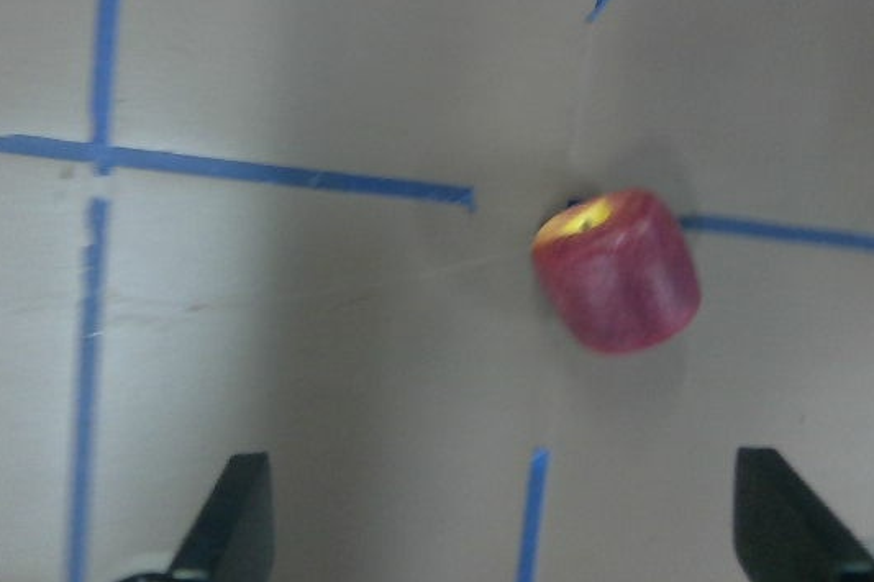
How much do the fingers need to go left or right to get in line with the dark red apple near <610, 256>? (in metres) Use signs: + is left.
-0.063
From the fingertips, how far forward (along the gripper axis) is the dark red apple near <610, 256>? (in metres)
0.185
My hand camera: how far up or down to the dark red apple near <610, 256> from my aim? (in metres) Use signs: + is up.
+0.009
